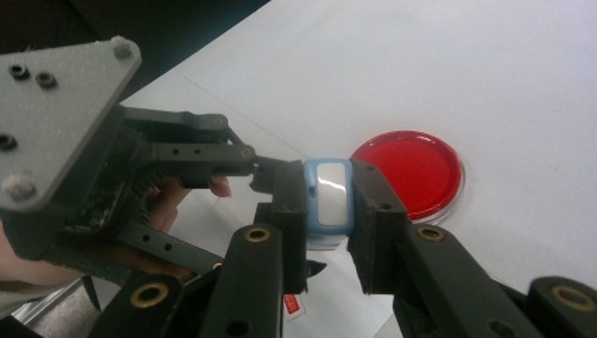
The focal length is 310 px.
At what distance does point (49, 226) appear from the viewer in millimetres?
119

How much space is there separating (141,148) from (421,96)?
0.760ft

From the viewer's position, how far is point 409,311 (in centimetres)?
7.0

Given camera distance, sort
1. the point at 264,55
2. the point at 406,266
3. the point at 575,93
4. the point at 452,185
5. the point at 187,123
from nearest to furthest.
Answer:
the point at 406,266 < the point at 187,123 < the point at 452,185 < the point at 575,93 < the point at 264,55

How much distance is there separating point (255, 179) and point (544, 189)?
0.582 ft

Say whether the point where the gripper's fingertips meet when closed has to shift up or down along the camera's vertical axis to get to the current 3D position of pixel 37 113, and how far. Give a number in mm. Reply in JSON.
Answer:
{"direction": "up", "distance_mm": 25}

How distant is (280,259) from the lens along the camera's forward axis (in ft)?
0.209

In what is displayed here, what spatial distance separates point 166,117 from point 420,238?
0.417ft

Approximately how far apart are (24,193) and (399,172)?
19.6 cm

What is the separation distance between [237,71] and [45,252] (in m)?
0.324

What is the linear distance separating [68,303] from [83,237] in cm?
126.7

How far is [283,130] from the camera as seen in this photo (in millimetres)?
300

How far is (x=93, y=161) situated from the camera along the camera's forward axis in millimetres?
113

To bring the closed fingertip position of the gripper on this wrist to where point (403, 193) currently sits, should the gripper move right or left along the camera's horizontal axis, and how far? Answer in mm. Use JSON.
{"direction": "right", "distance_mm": 61}

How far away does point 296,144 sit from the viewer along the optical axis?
0.282 m

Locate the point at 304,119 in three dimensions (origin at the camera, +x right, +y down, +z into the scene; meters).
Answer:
(0.008, -0.050, 0.301)

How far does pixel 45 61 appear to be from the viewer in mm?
96

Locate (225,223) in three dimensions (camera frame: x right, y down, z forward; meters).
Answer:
(-0.058, 0.044, 0.249)

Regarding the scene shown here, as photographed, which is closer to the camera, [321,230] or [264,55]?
[321,230]

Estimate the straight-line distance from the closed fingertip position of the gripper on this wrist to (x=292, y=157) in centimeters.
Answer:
16.3

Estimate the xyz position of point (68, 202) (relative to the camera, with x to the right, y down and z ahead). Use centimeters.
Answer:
(-8.0, 1.1, 10.6)

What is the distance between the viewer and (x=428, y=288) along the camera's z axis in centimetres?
5.8

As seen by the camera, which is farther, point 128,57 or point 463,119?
point 463,119

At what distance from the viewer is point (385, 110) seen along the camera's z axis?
0.274m

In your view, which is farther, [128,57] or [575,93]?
[575,93]

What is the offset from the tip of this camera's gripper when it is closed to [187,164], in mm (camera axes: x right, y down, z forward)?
(-61, -11, 33)

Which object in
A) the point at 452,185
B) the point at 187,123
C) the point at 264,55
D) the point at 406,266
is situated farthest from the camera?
the point at 264,55
